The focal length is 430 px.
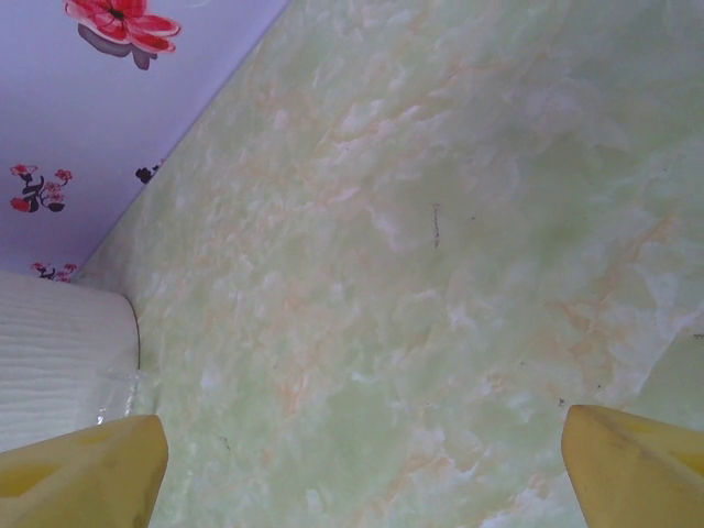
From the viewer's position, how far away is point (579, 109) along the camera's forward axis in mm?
213

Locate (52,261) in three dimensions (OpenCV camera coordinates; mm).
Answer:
(-519, -6, 727)

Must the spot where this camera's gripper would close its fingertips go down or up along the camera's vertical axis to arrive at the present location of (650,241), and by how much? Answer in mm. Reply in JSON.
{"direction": "up", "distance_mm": 46}

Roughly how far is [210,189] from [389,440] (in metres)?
0.324

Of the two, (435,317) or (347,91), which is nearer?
(435,317)

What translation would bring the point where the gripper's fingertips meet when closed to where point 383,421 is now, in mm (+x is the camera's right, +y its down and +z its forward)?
(15, 57, 163)

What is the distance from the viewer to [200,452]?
377 mm

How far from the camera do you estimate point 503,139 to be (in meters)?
0.238

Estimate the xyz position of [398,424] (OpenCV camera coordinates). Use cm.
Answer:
(2.5, 9.2, 24.8)

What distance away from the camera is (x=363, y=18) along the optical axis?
339 millimetres

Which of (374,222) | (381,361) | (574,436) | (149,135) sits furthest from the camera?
(149,135)

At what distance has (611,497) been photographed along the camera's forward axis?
7.7 centimetres

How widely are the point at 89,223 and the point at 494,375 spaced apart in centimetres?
67.9

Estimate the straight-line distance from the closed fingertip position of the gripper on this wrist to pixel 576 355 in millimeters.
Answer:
141

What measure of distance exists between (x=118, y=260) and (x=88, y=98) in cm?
21.7

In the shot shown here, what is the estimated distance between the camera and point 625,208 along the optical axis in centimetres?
19.1

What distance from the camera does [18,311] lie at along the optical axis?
0.436 m

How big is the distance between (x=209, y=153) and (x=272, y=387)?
0.911ft

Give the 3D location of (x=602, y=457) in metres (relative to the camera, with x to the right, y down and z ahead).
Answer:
(0.046, 0.036, 0.079)

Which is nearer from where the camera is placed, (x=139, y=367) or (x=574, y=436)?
(x=574, y=436)

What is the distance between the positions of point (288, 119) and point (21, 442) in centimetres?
40.2

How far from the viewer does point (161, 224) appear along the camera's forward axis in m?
0.525

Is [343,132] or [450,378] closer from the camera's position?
[450,378]

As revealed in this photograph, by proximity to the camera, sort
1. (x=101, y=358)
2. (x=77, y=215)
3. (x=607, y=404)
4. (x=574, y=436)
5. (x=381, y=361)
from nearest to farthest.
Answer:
(x=574, y=436), (x=607, y=404), (x=381, y=361), (x=101, y=358), (x=77, y=215)

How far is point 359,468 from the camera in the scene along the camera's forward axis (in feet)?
0.855

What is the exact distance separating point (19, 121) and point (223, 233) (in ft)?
1.022

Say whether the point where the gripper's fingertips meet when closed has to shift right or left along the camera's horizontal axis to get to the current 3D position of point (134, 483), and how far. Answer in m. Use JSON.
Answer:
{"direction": "left", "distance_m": 0.045}
